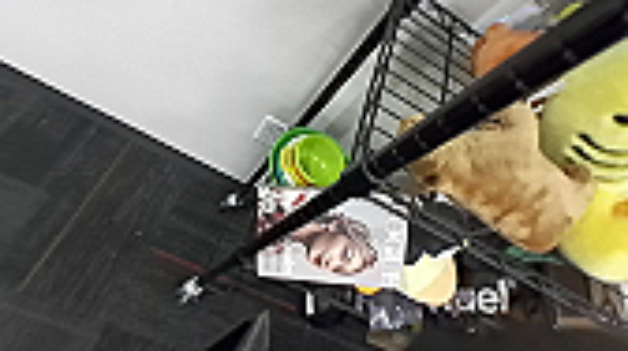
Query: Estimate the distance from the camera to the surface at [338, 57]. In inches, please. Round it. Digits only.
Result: 24
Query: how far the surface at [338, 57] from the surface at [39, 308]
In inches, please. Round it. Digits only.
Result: 41
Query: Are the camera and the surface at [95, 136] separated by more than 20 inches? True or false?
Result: True.
